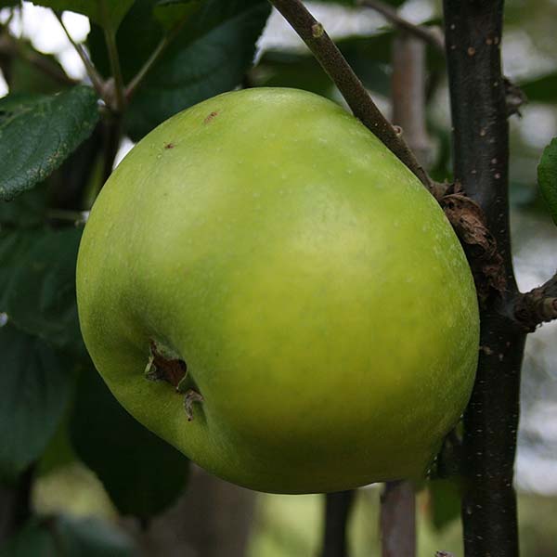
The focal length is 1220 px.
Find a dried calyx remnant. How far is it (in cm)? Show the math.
Pixel: (172, 374)
Endpoints: (149, 343), (192, 419)
Size in pixels = sqrt((192 - 149)**2 + (419 - 343)**2) = 87 px
Real size ~ 1.6 cm
Depth = focal length * real size / size in pixels = 1220 * 1.6 / 87 = 22.4 cm
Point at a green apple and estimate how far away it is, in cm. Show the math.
Pixel: (278, 297)
Endpoints: (136, 147), (431, 461)
Size in pixels = sqrt((431 - 136)**2 + (461 - 147)**2) = 431 px
Real size ~ 7.4 cm
Depth = focal length * real size / size in pixels = 1220 * 7.4 / 431 = 20.9 cm
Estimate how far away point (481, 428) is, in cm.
23.7
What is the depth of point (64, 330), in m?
0.285
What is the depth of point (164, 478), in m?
0.327
